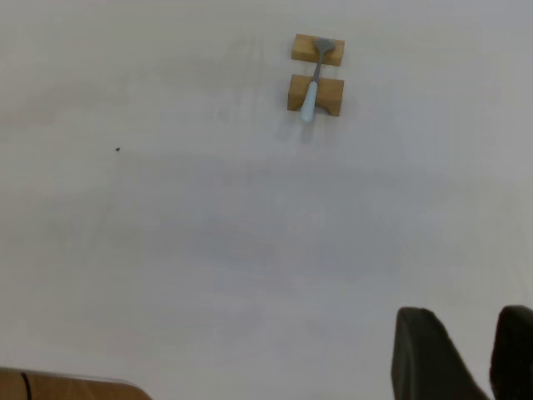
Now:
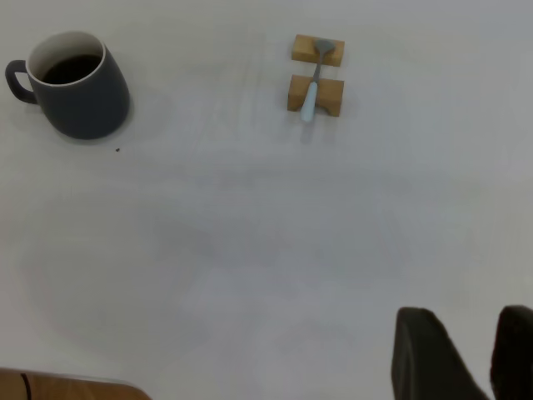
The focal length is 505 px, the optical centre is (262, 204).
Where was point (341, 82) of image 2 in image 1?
[341, 82]
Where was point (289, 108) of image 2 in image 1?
[289, 108]
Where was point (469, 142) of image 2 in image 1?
[469, 141]
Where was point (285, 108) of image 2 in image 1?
[285, 108]
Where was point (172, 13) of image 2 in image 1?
[172, 13]
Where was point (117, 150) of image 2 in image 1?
[118, 149]
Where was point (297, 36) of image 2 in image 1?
[297, 35]
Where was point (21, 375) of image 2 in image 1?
[21, 374]
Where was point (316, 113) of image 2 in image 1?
[315, 113]
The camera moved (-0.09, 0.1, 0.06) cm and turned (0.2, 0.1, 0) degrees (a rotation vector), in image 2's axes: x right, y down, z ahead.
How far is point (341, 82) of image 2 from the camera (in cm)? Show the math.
Match in image 1: (341, 82)
Lens distortion: small
With the camera's turn undone = (341, 82) rotated by (-0.2, -0.1, 0) degrees = (340, 84)
Disparity in y = 84 − 82 = 2 px, too small to triangulate
Depth by eye ≈ 57.6 cm
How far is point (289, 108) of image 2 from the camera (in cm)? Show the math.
Match in image 1: (289, 108)
Lens distortion: small
With the camera's turn undone = (289, 108) rotated by (-0.2, -0.1, 0) degrees = (288, 110)
Disparity in y = 110 − 108 = 2 px, too small to triangulate
Depth by eye ≈ 58.7 cm
